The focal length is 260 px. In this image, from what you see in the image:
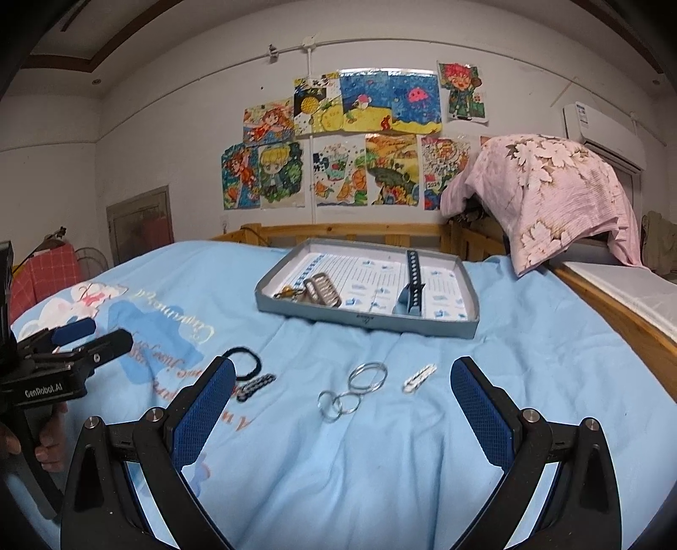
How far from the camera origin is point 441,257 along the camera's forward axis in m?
0.54

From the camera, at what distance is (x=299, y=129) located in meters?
1.16

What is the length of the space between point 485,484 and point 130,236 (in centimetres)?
236.8

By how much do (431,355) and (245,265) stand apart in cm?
39.4

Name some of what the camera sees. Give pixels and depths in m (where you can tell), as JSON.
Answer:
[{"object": "pink floral pillowcase", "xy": [550, 194], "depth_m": 0.396}, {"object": "hair tie", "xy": [244, 363]}, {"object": "silver rings", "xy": [354, 391]}, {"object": "wooden bed rail", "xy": [347, 232], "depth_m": 1.260}, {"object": "white clip", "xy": [420, 378], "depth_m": 0.263}, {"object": "grey box lid", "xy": [423, 328], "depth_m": 0.343}]

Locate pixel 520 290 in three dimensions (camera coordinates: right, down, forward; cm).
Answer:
(31.7, 0.9, 37.8)

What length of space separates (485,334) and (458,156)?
3.643ft

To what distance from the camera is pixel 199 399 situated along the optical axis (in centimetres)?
7.2

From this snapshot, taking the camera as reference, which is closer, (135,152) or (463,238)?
(463,238)

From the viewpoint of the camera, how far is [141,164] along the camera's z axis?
134.8 centimetres

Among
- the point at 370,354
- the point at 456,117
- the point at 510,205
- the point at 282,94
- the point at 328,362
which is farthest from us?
the point at 282,94

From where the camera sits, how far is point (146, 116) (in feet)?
3.98

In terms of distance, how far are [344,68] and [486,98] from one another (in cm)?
76.0

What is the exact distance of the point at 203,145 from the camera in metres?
1.25

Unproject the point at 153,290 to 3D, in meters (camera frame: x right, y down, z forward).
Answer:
(-0.332, 0.009, 0.377)

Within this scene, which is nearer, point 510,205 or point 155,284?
point 155,284

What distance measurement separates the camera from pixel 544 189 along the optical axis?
0.41 m

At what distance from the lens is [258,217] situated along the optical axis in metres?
1.35
